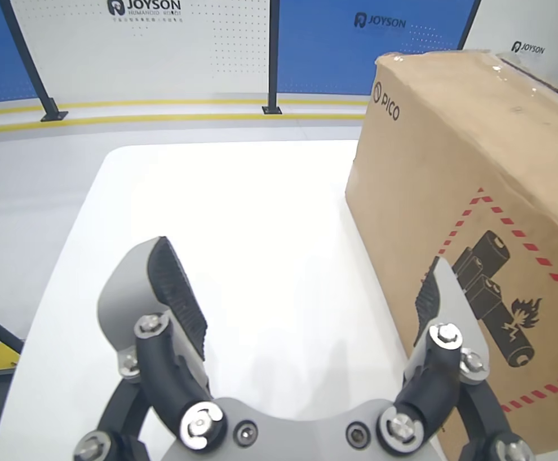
* **sensor-to-spot at pixel column 134, row 222 distance:** 317 mm
* **sensor-to-spot at pixel column 557, row 450 distance:** 156 mm
* **sensor-to-spot at pixel column 361, row 365 distance:** 208 mm
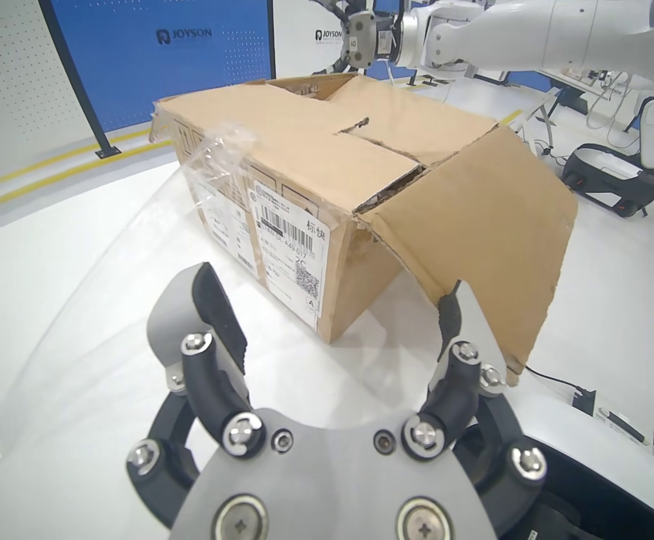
* **sensor-to-spot at pixel column 275, row 431 distance:** 58 mm
* **sensor-to-spot at pixel column 108, row 282 distance:** 272 mm
* **sensor-to-spot at pixel column 422, row 223 distance:** 151 mm
